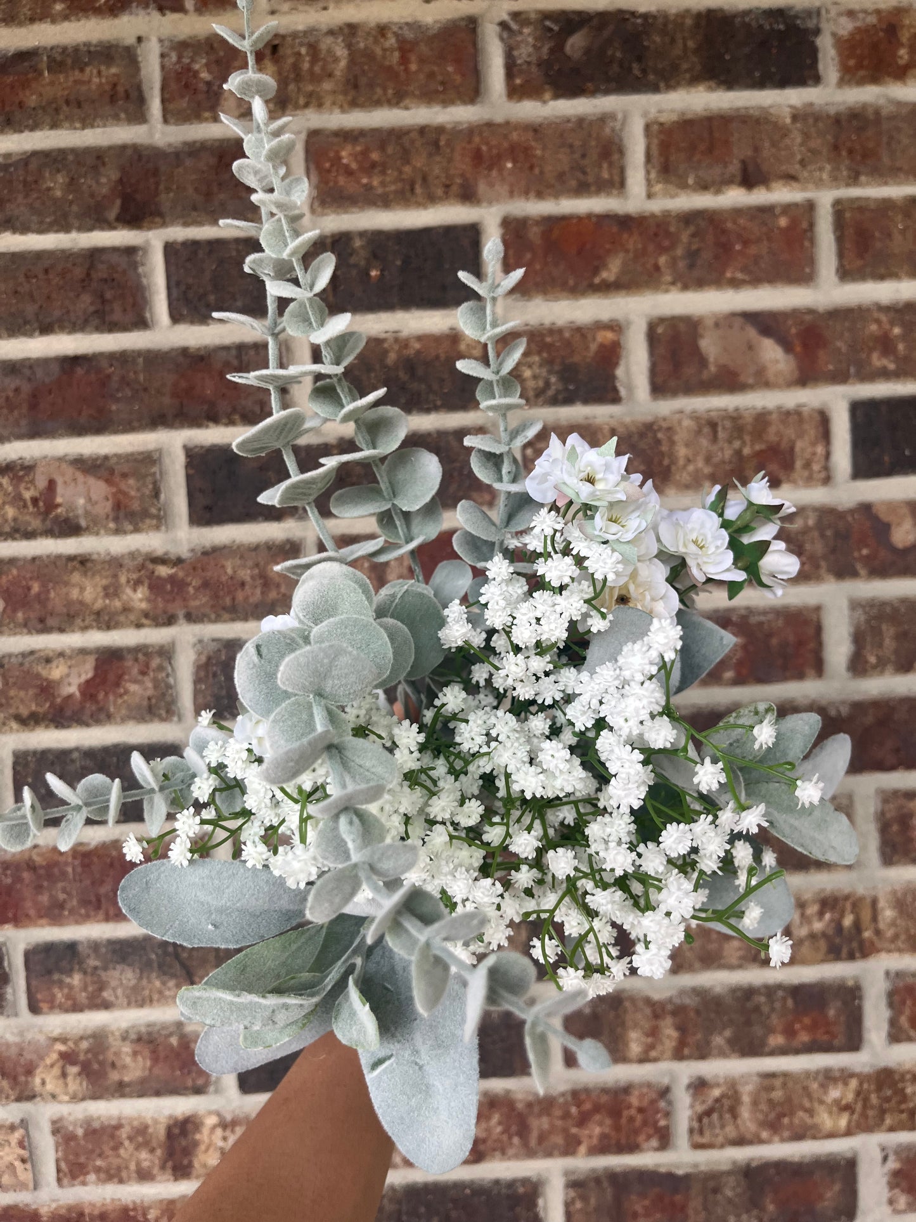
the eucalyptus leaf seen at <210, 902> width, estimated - 0.037 m.
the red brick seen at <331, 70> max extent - 0.204 m.
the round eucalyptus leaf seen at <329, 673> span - 0.036 m.
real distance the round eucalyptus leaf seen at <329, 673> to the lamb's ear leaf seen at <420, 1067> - 0.167 m.
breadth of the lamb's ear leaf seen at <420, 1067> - 0.045 m.
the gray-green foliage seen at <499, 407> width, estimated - 0.036 m.
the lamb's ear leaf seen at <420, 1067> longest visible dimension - 0.093 m.
